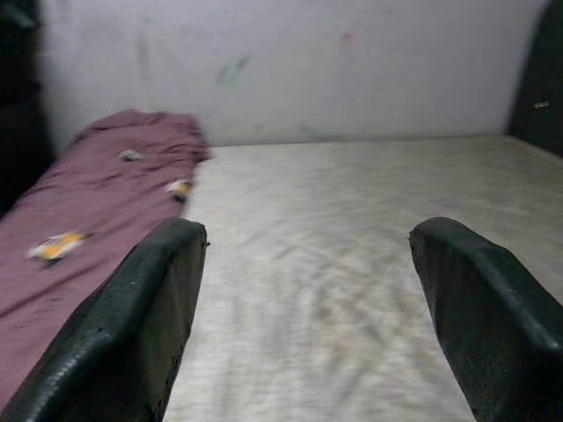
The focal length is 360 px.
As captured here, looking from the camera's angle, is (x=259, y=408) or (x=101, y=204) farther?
(x=101, y=204)

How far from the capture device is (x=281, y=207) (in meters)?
0.91

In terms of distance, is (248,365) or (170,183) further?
(170,183)

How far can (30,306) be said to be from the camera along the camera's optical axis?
1.934 feet

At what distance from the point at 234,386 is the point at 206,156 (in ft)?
2.82

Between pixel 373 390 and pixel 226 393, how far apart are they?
0.19 m

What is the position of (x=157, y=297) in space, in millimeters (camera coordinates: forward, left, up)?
(66, 23, -17)

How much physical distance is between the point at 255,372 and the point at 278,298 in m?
0.15

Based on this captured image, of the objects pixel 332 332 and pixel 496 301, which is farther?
pixel 332 332

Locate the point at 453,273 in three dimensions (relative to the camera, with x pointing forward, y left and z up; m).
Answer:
(0.081, -0.039, -0.015)

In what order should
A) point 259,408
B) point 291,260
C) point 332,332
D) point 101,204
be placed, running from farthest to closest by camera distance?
point 101,204
point 291,260
point 332,332
point 259,408

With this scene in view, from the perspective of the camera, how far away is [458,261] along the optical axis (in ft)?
0.26

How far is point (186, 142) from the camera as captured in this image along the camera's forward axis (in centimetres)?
117.3

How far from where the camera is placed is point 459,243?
0.263 ft

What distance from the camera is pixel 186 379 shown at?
1.584 ft

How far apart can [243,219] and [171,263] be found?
789 millimetres

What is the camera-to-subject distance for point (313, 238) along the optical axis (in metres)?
0.78

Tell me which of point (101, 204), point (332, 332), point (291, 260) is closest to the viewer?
point (332, 332)

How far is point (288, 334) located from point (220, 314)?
0.12 metres

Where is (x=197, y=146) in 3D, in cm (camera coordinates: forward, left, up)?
(118.6, 27.7, 20.2)

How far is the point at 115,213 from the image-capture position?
0.85m

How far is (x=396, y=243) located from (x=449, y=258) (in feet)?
2.33

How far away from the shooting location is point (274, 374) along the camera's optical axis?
487 mm
